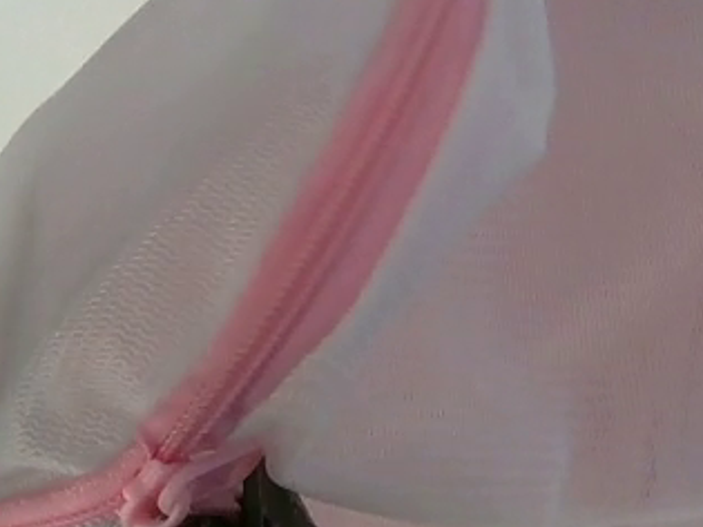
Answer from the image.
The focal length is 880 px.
How far from the camera would you say the spot at pixel (675, 485) is?
(A) 14.6 inches
(B) 8.0 inches
(B)
How far from the camera would you say the spot at pixel (275, 523) is?
(A) 4.0 inches
(B) 2.6 inches
(A)
How far from the camera would you say the spot at pixel (588, 170) is?
(A) 8.2 inches
(B) 16.5 inches
(A)
How far from the camera would you say the spot at pixel (117, 427) is?
(A) 6.4 inches
(B) 4.0 inches
(C) 1.6 inches
(D) 2.5 inches
(B)
